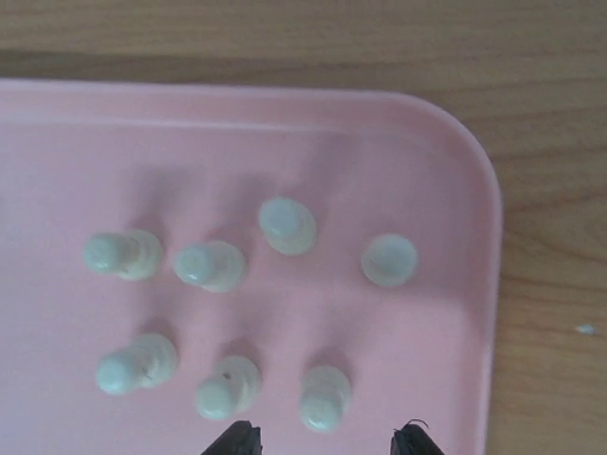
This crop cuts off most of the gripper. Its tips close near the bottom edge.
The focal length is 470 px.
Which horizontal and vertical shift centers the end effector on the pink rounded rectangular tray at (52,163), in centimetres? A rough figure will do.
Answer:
Left 9 cm and up 4 cm.
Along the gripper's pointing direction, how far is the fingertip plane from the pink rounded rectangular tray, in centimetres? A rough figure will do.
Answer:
8 cm.
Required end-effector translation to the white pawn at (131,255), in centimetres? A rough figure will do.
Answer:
Left 6 cm, up 2 cm and forward 5 cm.
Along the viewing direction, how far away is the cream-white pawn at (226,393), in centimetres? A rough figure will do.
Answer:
12 cm.
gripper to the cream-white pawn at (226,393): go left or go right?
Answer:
Left.
